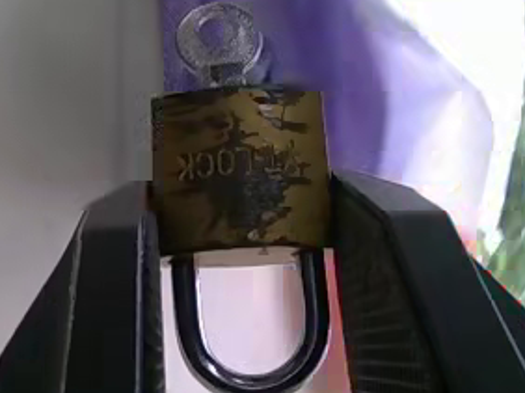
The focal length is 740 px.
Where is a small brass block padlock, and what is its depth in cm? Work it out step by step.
Pixel: (241, 166)
Edge pixels: (153, 172), (326, 165)
Apparent span = sqrt((326 - 153)^2 + (172 - 165)^2) = 173 px
Real span ≈ 2.3 cm
Depth = focal length * real span / apparent span = 740 * 2.3 / 173 = 9.8 cm
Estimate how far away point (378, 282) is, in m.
0.077
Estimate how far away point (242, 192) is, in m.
0.095
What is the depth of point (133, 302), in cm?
7.1
